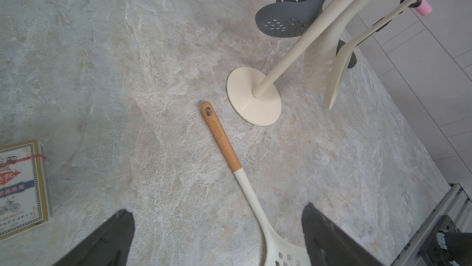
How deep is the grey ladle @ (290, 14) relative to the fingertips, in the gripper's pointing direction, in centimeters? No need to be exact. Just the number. 23
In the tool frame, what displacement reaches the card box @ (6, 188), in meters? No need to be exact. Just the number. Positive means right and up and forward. -0.22, -0.06, 0.07
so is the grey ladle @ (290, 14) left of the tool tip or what no
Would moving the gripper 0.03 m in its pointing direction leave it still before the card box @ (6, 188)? yes
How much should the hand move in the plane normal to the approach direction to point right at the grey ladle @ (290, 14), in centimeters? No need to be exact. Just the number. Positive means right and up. 10, 9
